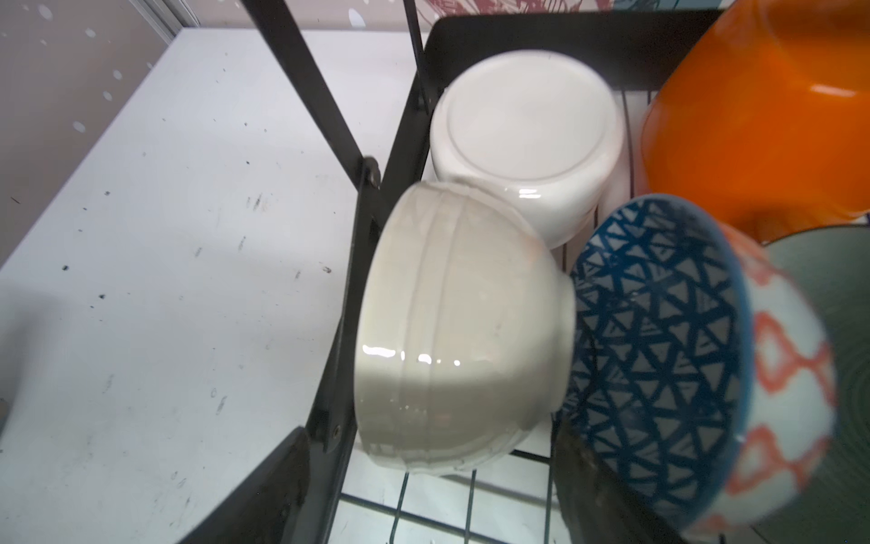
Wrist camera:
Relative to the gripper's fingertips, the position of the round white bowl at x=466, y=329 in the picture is higher.
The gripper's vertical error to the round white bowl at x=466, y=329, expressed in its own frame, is 3.3 cm up.
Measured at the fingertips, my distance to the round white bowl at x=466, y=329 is 3.6 cm.
